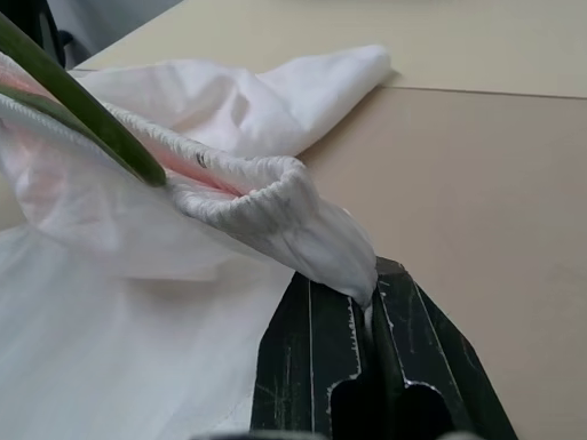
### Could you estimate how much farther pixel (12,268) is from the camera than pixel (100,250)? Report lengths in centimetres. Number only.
10.0

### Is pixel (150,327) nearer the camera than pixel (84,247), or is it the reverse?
pixel (84,247)

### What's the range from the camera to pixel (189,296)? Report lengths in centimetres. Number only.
21.0

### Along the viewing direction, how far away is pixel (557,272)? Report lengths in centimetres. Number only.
18.2

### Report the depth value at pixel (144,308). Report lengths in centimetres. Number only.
23.5

